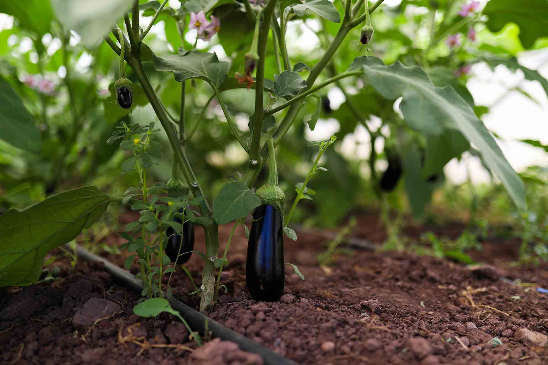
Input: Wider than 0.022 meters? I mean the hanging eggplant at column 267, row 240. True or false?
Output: True
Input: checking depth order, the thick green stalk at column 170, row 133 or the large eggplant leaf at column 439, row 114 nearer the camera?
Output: The large eggplant leaf
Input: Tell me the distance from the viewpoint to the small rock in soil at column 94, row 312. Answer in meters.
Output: About 0.791 meters
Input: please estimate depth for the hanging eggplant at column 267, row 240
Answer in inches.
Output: About 31.3 inches
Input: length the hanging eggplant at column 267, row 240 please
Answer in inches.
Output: About 8.4 inches
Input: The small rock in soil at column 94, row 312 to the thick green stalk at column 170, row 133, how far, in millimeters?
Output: About 257 millimeters
